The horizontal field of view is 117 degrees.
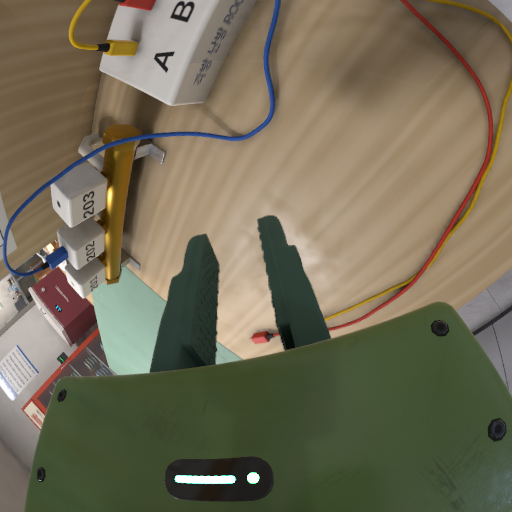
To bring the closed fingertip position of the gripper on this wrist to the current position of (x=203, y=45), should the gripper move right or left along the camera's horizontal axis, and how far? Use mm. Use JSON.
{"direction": "left", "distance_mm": 27}

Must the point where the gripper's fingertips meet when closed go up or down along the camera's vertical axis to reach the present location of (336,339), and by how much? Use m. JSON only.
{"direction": "down", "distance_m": 0.032}

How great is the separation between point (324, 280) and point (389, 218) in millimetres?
96

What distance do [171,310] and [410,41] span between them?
0.23m

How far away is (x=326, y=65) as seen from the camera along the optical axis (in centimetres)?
14.6

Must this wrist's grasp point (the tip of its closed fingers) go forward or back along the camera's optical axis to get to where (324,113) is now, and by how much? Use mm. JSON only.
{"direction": "forward", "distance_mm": 24}

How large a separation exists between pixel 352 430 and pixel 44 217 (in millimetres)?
441

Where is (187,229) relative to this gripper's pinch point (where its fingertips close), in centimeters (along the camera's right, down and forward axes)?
(-7.3, -1.8, 15.4)

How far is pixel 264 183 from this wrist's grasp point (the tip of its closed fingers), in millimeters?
97

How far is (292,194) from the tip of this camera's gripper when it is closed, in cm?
9.6

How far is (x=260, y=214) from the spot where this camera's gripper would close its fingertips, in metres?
0.10

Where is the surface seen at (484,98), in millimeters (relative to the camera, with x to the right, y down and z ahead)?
(167, -115, 101)

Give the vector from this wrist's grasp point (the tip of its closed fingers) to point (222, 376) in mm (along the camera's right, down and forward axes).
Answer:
(5, 39, -99)

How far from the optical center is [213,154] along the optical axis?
0.752 ft

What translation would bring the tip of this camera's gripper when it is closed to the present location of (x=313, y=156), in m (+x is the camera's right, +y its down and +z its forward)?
(0.059, -0.068, 0.048)

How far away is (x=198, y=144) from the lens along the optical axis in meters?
0.23

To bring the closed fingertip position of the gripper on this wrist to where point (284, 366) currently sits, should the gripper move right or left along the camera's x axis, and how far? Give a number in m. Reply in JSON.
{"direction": "right", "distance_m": 0.017}

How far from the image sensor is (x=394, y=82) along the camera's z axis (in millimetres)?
132

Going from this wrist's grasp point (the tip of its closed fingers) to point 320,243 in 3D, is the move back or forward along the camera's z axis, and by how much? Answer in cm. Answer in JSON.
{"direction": "forward", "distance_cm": 8.9}

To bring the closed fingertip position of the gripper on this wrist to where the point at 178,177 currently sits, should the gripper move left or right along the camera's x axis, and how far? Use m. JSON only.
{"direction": "left", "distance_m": 0.076}
